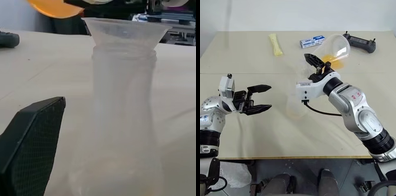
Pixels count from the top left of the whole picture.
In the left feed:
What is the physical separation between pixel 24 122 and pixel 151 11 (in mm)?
161

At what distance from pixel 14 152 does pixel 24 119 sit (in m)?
0.014

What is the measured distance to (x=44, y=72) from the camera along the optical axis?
500 millimetres

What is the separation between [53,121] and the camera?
90 millimetres

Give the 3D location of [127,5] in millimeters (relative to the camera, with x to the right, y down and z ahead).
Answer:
(24, -76, 189)

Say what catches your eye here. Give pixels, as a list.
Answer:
- clear flask-shaped bottle (116,143)
- transparent funnel (125,30)

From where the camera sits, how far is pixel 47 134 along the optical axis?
83 millimetres

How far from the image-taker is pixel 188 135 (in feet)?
0.984

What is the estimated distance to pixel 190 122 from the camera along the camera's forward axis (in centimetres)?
32.8

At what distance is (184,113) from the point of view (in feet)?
1.159

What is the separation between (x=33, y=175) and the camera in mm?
72

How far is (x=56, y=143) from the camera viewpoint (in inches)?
3.67

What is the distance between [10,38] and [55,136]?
2.103 feet

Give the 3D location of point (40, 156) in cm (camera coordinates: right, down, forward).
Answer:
(-1.8, 1.8, 7.6)
